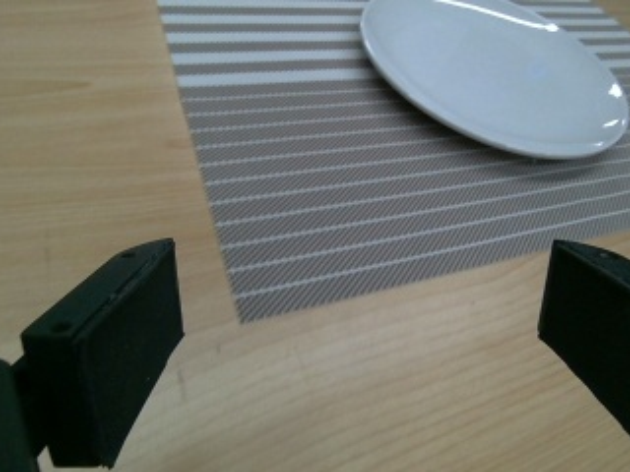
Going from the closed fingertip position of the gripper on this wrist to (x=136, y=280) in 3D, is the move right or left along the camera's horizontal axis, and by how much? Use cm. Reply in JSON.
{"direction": "left", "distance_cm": 4.4}

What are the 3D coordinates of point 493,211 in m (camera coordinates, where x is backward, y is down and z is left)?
(-0.242, -0.014, -0.102)

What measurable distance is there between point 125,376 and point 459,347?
0.15m

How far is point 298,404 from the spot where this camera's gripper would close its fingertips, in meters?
0.08

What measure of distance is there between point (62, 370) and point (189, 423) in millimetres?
103

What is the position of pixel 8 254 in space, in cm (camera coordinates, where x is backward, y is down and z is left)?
(-17.2, 0.8, 12.3)

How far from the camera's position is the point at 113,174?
8.02 inches

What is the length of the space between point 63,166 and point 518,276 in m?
0.23

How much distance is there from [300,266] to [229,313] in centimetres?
3.9

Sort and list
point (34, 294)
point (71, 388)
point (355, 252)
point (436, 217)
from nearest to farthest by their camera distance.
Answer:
point (71, 388) → point (34, 294) → point (355, 252) → point (436, 217)

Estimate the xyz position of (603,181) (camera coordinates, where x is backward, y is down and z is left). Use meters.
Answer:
(-0.281, -0.036, -0.194)

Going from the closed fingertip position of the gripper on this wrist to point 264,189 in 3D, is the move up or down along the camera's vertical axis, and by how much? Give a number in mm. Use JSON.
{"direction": "up", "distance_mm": 30}

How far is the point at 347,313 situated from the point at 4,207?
6.09 inches

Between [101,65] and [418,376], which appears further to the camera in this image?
[101,65]

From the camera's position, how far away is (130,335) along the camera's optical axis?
0.07 m

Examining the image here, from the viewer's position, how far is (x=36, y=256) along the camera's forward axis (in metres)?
0.17

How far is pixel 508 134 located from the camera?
281mm

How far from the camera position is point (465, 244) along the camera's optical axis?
224 mm

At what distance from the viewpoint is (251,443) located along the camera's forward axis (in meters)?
0.15

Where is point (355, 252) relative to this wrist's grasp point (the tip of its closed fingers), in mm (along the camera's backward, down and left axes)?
(-94, 2, -7)

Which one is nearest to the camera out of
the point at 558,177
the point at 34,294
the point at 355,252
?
the point at 34,294

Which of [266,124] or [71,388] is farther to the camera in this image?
[266,124]

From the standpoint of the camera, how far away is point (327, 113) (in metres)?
0.26

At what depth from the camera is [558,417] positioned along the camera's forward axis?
18.0 centimetres

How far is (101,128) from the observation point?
0.717 ft

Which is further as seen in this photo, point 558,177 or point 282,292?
point 558,177

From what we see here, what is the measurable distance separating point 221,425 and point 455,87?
26.6 cm
